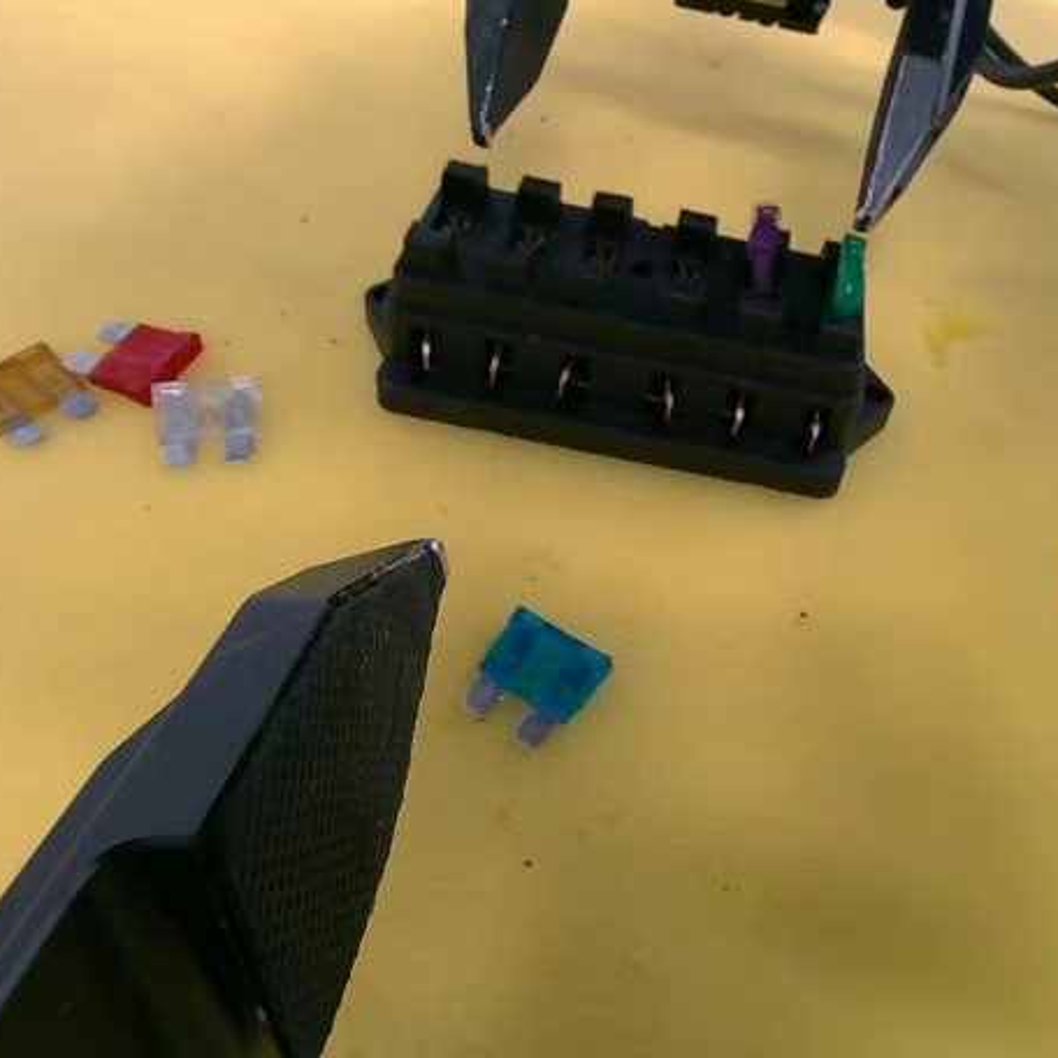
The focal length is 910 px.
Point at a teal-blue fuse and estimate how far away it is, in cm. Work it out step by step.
Position in the image: (541, 667)
Opposite edges: (488, 652), (582, 708)
Size in pixels = sqrt((582 - 488)**2 + (708 - 652)**2) = 109 px
Real size ~ 1.7 cm
Distance = focal length * real size / size in pixels = 910 * 1.7 / 109 = 14.2 cm
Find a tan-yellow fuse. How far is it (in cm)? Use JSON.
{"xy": [15, 386], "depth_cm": 16.6}
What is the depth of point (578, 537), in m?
0.169
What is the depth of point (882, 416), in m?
0.195
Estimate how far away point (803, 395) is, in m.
0.173
